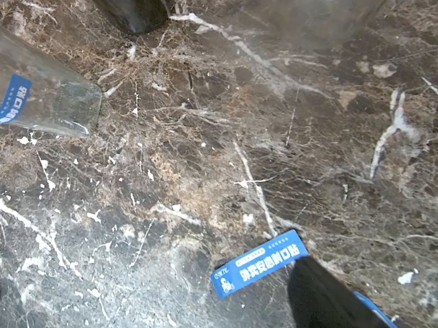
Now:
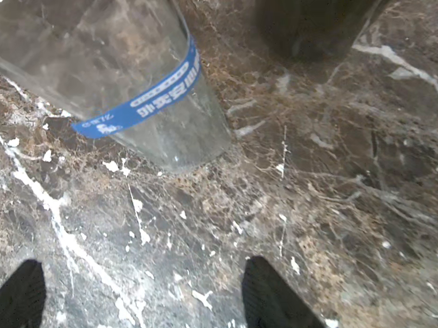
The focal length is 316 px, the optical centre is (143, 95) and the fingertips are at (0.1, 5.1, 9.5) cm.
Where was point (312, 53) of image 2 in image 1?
[144, 28]
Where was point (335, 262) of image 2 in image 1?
[174, 165]
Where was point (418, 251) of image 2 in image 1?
[222, 143]
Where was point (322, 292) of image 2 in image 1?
[169, 188]
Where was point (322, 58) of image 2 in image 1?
[152, 30]
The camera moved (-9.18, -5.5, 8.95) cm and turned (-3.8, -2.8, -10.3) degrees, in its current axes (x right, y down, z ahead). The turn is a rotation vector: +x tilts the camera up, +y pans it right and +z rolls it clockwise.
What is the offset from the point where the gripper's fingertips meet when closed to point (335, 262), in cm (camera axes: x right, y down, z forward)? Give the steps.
In image 1: (174, 165)
Lens distortion: small
With the camera's turn undone = (174, 165) rotated by (3.8, 2.8, 10.3) degrees = (178, 149)
Parallax in x = 178 - 335 = -157 px
Pixels from centre = 178 - 143 = 35 px
Depth = (focal length · move right - pixels from centre · move ahead) / parallax = (316 · (-9.18) - 35 · 8.95) / (-157) = (-2900.88 - 313.25) / (-157) = -3214.13 / (-157) = 20.5 cm
Right of the camera ≈ 12.5 cm
Down from the camera ≈ 10.1 cm
Offset = (right, down, depth) - fingertips = (12.5, 10.1, 20.5) - (0.1, 5.1, 9.5) = (12.4, 5.0, 11.0) cm
Would the fingertips close on that exact spot? no
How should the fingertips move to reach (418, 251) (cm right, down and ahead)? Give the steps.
In image 1: (222, 143)
Lens distortion: small
With the camera's turn undone = (222, 143) rotated by (3.8, 2.8, 10.3) degrees = (230, 137)
Parallax in x = 230 - 418 = -188 px
Pixels from centre = 230 - 143 = 87 px
Depth = (focal length · move right - pixels from centre · move ahead) / parallax = (316 · (-9.18) - 87 · 8.95) / (-188) = (-2900.88 - 778.65) / (-188) = -3679.53 / (-188) = 19.6 cm
Right of the camera ≈ 17.1 cm
Down from the camera ≈ 9.1 cm
Offset = (right, down, depth) - fingertips = (17.1, 9.1, 19.6) - (0.1, 5.1, 9.5) = (17.0, 4.0, 10.1) cm
Would the fingertips close on that exact spot? no
